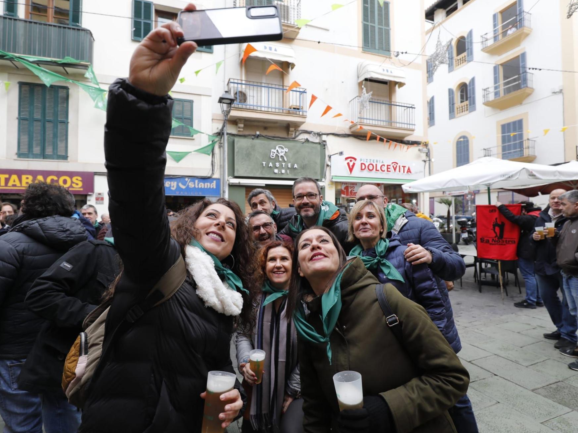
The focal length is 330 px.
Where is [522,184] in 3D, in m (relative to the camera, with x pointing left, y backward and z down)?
(-5.50, -7.95, -0.77)

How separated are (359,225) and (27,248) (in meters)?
2.19

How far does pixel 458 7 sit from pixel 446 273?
23.7 meters

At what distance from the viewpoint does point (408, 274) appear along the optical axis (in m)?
2.27

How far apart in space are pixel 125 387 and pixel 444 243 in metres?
2.33

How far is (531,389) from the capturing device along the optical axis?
10.5ft

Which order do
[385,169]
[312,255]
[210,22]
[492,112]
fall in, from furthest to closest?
[492,112] → [385,169] → [312,255] → [210,22]

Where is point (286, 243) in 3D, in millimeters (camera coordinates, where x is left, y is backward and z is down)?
(20, -2525, 208)

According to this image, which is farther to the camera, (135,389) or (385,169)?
(385,169)

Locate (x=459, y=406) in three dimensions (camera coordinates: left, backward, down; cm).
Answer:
(-111, -219, 124)

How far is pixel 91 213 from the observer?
18.6ft

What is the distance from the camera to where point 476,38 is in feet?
60.8

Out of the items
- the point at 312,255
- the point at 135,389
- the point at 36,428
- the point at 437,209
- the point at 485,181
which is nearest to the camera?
the point at 135,389

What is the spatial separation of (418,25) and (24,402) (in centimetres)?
1668

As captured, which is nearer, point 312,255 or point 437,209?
point 312,255

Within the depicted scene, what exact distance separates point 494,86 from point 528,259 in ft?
51.6

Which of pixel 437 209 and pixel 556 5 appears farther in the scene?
pixel 437 209

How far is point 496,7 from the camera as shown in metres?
17.4

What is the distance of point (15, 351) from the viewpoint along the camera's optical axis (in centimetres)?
196

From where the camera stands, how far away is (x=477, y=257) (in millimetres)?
7116

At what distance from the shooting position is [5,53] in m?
7.47

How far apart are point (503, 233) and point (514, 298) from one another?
4.26 feet

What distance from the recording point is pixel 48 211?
2.11 meters
